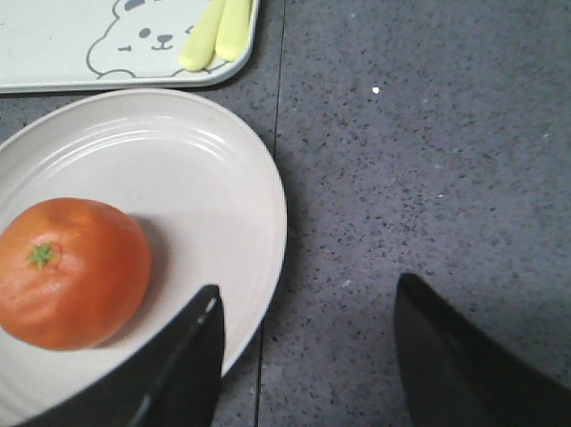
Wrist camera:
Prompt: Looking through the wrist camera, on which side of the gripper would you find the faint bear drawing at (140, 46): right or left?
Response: left

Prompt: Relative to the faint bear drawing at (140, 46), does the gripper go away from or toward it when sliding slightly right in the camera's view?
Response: away from

